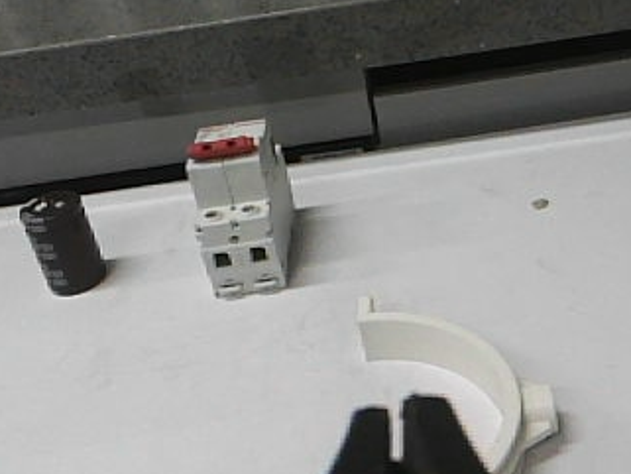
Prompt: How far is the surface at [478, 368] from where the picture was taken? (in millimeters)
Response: 380 millimeters

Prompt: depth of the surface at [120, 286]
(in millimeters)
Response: 503 millimeters

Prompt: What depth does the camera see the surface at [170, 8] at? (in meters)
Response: 0.571 meters

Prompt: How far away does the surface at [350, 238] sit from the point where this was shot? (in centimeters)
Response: 49.9 centimeters

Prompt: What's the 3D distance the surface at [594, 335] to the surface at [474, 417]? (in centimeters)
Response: 6.7 centimeters

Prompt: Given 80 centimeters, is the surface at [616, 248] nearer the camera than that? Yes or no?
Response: yes

